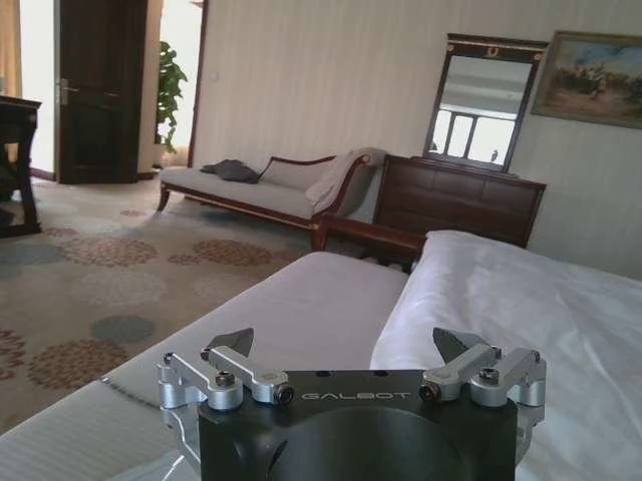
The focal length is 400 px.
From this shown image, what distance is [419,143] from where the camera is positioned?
3.411 m

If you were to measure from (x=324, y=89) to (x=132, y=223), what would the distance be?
2013 mm

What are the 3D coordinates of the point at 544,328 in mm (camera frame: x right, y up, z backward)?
(436, -162, -777)

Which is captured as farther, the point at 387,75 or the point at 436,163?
the point at 387,75

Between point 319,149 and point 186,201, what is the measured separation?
4.903 feet

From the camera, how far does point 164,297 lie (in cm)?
196.2

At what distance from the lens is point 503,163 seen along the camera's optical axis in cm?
319.5

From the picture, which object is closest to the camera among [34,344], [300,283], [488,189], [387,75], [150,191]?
[300,283]

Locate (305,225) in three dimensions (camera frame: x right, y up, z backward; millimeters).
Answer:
(-141, 160, -3142)

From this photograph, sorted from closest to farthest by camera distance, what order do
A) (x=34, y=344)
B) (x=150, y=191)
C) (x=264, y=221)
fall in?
(x=34, y=344), (x=264, y=221), (x=150, y=191)

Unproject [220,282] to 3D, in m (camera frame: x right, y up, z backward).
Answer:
(-0.591, -0.206, -2.270)

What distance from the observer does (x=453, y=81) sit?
10.485 ft

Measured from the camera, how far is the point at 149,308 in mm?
1825

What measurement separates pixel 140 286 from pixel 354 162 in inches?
65.12

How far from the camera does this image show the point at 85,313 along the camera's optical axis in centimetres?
167.6

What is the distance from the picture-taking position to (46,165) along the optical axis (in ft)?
12.432

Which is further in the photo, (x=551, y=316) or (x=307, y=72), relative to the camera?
(x=307, y=72)

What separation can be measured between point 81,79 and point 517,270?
4138 mm

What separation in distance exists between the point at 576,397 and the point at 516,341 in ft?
0.581

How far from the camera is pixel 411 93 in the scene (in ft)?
11.008

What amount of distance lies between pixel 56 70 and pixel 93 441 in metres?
4.053

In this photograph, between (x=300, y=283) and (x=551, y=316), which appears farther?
(x=300, y=283)

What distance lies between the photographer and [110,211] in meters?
3.205
